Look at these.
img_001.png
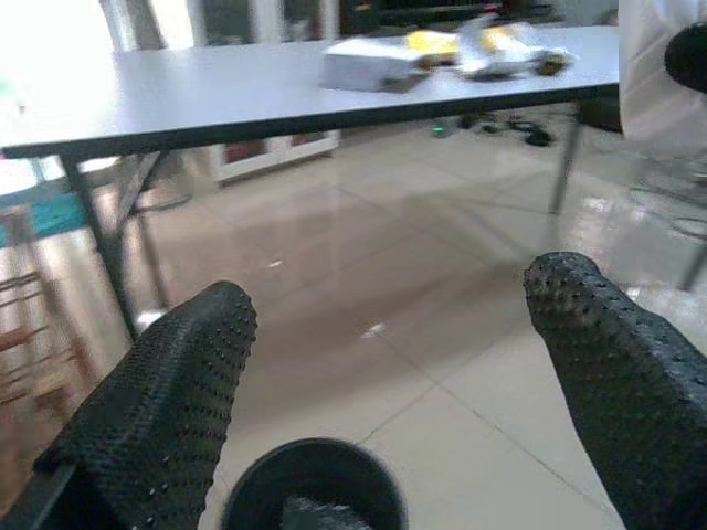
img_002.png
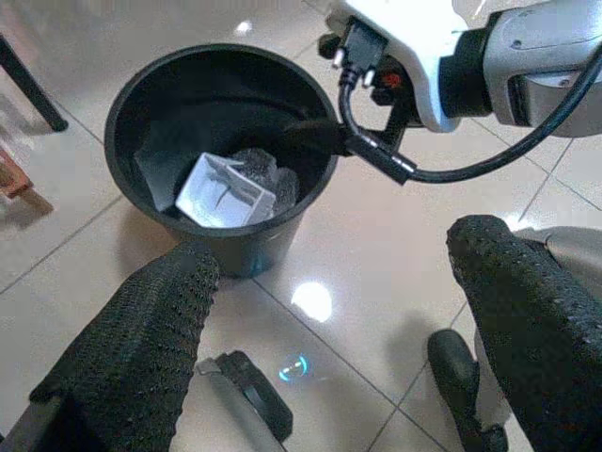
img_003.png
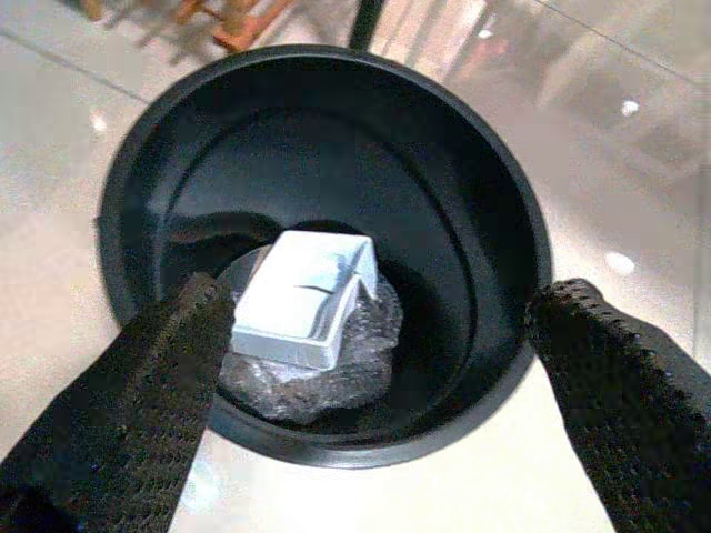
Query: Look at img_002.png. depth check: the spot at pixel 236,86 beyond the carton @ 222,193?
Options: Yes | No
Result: No
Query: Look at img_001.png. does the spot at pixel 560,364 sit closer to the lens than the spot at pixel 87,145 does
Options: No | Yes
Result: Yes
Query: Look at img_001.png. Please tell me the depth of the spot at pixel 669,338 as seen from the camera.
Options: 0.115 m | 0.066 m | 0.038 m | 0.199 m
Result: 0.066 m
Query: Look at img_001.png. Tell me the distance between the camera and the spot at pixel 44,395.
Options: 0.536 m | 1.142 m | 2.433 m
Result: 0.536 m
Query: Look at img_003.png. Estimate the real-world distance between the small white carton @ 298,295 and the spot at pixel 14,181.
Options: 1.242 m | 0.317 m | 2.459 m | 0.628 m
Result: 0.317 m
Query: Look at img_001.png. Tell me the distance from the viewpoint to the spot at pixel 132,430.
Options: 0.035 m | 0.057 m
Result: 0.057 m
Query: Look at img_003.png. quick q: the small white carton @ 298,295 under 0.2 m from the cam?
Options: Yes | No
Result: No
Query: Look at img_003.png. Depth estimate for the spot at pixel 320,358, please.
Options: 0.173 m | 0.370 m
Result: 0.370 m
